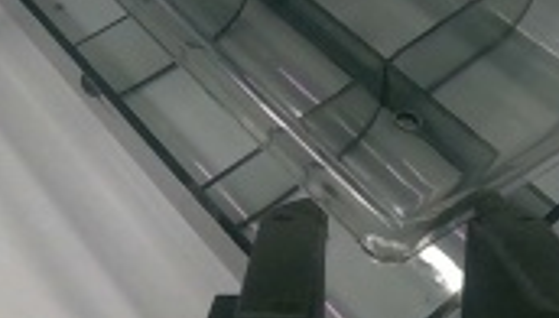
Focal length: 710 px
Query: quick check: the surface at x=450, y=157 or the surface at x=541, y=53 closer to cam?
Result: surface at x=450, y=157
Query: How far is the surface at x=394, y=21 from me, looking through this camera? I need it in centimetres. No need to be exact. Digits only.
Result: 22
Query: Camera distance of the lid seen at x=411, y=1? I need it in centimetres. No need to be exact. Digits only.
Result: 22
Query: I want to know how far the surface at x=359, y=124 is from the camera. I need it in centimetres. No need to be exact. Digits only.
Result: 19
